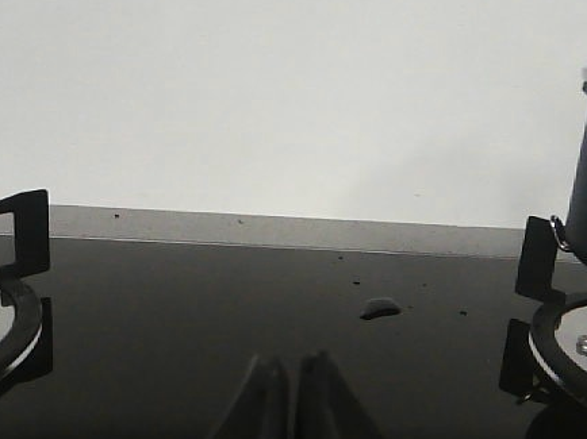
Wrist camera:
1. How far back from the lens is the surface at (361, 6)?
53.5 cm
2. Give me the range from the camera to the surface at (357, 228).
56.1 cm
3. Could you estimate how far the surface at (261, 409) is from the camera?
9.0 cm
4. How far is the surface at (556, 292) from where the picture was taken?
39.4 cm
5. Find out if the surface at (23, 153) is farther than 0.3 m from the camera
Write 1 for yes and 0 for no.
1
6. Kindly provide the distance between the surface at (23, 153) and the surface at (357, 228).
28.4 cm
